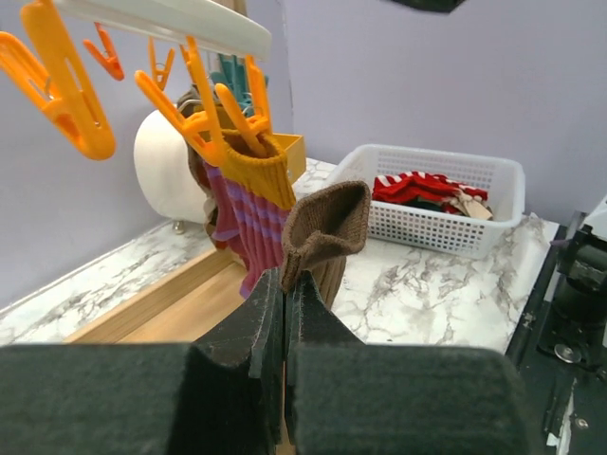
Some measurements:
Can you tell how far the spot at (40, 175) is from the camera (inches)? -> The distance between the lens and the spot at (40, 175) is 25.1 inches.
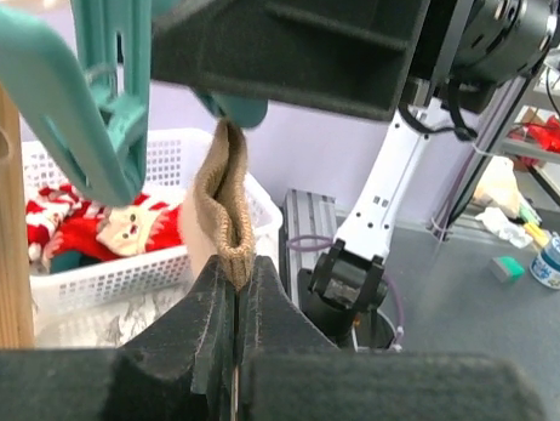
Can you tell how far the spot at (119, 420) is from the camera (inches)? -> The distance between the lens and the spot at (119, 420) is 1.4 inches.
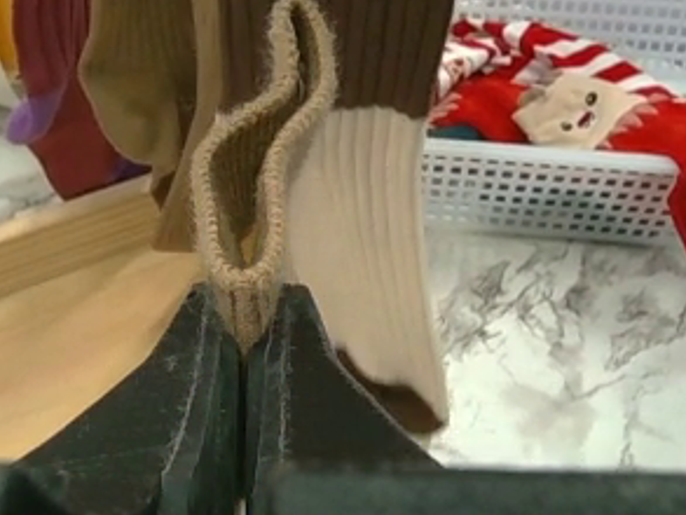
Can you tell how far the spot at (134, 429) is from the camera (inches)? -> The distance between the lens and the spot at (134, 429) is 3.4 inches.
